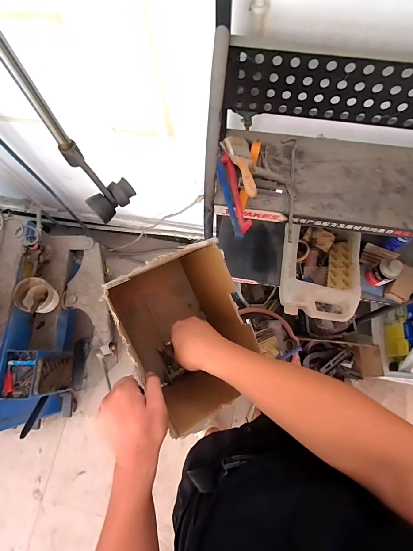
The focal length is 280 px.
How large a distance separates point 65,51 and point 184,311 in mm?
667

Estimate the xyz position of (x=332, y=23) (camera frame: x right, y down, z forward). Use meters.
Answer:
(0.229, -0.460, 0.504)

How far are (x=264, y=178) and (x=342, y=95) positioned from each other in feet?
0.662

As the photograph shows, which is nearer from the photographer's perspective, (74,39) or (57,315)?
(74,39)

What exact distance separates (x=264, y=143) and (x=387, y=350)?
103.5cm

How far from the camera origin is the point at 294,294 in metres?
0.792

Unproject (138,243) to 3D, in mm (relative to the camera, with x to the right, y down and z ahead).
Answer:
(-364, -169, 1483)

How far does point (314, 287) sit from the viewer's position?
30.36 inches

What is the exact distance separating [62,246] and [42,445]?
87.8 centimetres

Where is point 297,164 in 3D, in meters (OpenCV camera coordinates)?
(0.209, -0.256, 0.637)

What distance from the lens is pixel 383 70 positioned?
0.475 m

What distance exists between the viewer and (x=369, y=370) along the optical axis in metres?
1.151

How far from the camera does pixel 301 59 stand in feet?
1.577

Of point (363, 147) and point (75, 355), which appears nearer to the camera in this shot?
point (363, 147)

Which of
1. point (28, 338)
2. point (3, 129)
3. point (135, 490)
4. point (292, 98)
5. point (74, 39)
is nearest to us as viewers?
point (135, 490)

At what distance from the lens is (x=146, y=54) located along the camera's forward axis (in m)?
0.628

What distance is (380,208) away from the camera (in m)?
0.604

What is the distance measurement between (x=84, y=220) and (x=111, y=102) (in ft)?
2.339

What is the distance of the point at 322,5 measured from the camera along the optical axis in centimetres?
47.8

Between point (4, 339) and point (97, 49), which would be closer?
point (97, 49)

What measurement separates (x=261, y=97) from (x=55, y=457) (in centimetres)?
154.2

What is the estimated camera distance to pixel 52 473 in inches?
47.46

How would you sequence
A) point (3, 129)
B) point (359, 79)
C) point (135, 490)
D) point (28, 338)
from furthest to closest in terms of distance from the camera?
point (28, 338) → point (3, 129) → point (359, 79) → point (135, 490)
